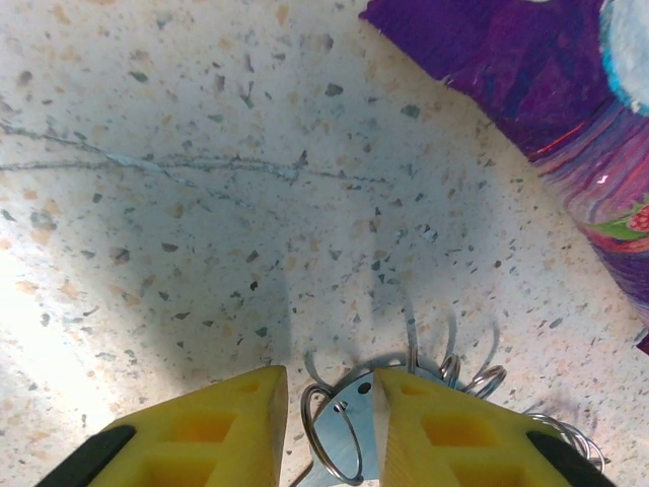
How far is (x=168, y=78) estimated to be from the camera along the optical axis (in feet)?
0.23

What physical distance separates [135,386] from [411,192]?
7.8cm

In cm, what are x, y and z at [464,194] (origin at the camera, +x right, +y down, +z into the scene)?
(3.6, -1.2, 10.0)

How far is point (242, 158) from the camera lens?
7.9 centimetres

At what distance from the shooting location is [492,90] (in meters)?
0.08

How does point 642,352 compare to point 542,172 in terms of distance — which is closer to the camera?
point 542,172

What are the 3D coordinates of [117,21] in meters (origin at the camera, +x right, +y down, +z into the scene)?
(-0.034, -0.036, 0.064)

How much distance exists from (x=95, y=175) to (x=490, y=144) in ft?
0.29

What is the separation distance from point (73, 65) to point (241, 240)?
42 mm

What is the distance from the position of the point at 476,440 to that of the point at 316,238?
5.1 centimetres

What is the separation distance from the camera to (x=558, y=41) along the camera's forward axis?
0.238 ft

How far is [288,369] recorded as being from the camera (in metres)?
0.10

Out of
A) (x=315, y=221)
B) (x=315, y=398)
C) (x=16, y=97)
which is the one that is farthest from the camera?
(x=315, y=398)

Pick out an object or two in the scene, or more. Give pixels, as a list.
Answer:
- keyring (355, 431)

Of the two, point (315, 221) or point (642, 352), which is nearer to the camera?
point (315, 221)

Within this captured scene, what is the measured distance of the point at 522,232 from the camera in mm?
113

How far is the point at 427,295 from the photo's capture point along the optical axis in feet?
0.36

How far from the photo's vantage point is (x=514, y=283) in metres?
0.12
